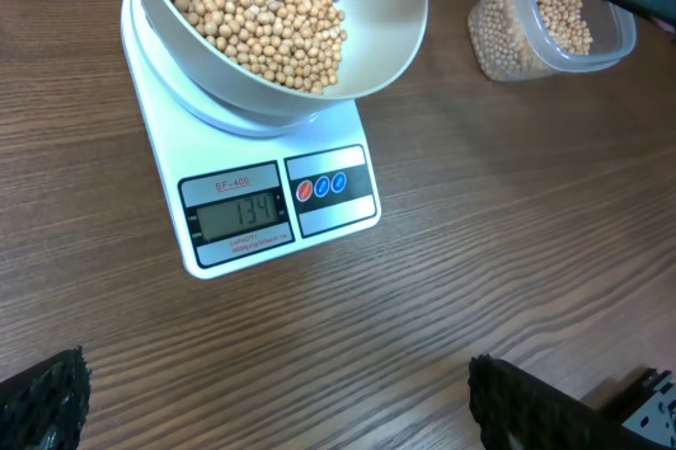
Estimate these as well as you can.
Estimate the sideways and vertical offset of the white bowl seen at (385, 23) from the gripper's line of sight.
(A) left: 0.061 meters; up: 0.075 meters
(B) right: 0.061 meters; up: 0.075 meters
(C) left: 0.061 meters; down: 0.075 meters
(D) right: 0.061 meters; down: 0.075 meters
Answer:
B
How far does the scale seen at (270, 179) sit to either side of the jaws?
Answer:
left: 0.013 meters
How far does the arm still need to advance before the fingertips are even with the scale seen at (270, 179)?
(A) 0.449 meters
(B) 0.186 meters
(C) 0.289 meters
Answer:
B
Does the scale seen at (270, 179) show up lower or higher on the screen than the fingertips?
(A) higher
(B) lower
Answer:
A
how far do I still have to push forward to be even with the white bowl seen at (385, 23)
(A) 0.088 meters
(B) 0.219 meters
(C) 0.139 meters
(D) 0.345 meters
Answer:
B
